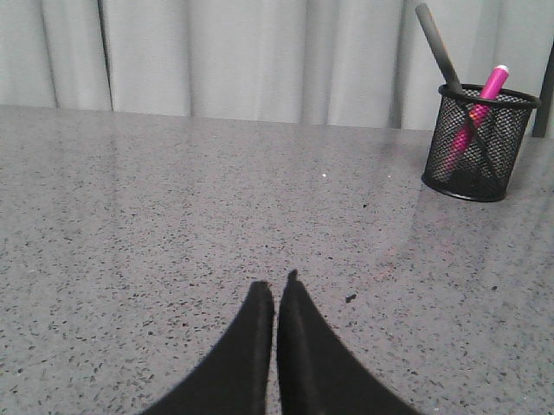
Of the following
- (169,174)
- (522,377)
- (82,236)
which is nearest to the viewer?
(522,377)

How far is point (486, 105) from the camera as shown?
1.209 ft

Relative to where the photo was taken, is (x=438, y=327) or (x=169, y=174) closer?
(x=438, y=327)

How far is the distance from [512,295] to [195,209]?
0.770ft

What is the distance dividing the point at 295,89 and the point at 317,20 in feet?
0.318

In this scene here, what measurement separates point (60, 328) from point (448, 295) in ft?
0.733

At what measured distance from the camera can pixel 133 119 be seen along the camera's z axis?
0.565 meters

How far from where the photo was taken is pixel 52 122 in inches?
20.82

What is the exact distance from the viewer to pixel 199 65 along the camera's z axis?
1.987ft

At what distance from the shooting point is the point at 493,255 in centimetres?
31.9

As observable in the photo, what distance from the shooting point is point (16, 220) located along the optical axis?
313mm

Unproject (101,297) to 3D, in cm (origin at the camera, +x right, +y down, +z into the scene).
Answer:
(-9.9, 6.1, 24.2)

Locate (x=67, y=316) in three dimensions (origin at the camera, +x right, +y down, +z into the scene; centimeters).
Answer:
(-11.1, 6.7, 22.7)

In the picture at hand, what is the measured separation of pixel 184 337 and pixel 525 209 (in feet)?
1.099

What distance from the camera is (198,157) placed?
1.505 feet

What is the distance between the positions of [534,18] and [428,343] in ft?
1.936

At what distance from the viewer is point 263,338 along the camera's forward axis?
0.083 meters

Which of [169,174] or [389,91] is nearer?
[169,174]

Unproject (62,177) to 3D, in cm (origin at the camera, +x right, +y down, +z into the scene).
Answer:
(-19.2, -1.1, 38.5)

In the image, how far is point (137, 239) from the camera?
30.0 cm

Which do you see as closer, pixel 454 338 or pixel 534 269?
pixel 454 338

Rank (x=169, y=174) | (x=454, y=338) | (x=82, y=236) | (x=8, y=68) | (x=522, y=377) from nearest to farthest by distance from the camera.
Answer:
(x=522, y=377), (x=454, y=338), (x=82, y=236), (x=169, y=174), (x=8, y=68)

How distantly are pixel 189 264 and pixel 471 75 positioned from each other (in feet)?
1.691
